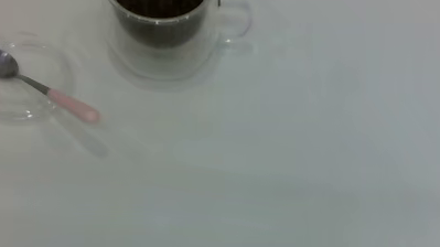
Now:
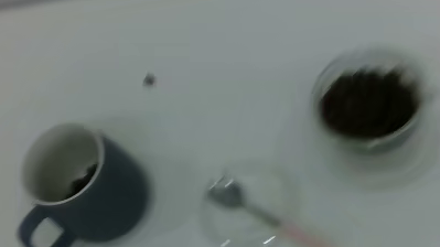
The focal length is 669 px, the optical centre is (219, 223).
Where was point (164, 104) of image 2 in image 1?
out of view
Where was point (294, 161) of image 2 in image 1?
[77, 49]
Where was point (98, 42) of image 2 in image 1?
out of view
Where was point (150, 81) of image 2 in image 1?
out of view
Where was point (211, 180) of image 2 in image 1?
out of view
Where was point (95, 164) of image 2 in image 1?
out of view
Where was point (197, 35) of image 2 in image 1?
out of view
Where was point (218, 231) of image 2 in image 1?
out of view
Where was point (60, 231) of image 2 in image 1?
out of view
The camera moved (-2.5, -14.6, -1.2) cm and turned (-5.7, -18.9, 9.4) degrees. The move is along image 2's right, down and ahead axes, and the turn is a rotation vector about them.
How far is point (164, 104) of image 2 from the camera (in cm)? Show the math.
Same point in image 1: out of view, so can't triangulate
Depth ~ 65.1 cm
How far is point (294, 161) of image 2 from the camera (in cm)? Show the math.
Same point in image 1: (77, 49)
Lens distortion: small
With the camera's turn undone = (77, 49) rotated by (5.7, 18.9, -9.4) degrees = (266, -12)
Shift in y = -12 - 161 = -173 px
Pixels from centre = -12 - 223 = -235 px
Depth = (focal length * move down - pixels from centre * move ahead) / shift = (669 * (-14.6) - (-235) * (-1.2)) / (-173) = (-9767.4 - 282) / (-173) = -10049.4 / (-173) = 58.1 cm
